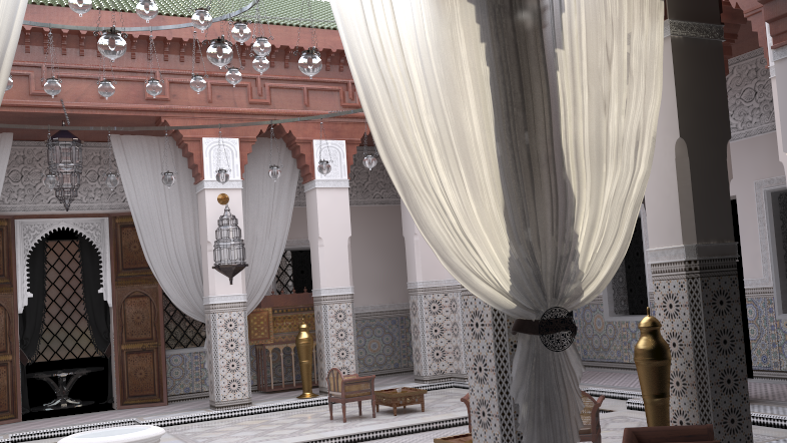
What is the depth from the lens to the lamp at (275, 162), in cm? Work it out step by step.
Edges: (272, 123), (272, 180)
Actual size across the view ≈ 34.1 cm
Size in the image = 180 - 123 = 57 px
Focal length ≈ 890 px
Depth = focal length * actual size / size in the image = 890 * 34.1 / 57 = 532.4 cm
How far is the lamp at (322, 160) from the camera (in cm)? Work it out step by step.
Edges: (322, 119), (321, 174)
Actual size across the view ≈ 32.8 cm
Size in the image = sqrt((322 - 321)^2 + (174 - 119)^2) = 55 px
Depth = focal length * actual size / size in the image = 890 * 32.8 / 55 = 530.8 cm
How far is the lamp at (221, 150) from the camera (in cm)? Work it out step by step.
Edges: (220, 124), (220, 183)
Actual size across the view ≈ 35.5 cm
Size in the image = 183 - 124 = 59 px
Depth = focal length * actual size / size in the image = 890 * 35.5 / 59 = 535.5 cm
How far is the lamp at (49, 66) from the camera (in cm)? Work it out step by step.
Edges: (51, 31), (51, 98)
Actual size across the view ≈ 32.8 cm
Size in the image = 98 - 31 = 67 px
Depth = focal length * actual size / size in the image = 890 * 32.8 / 67 = 435.7 cm
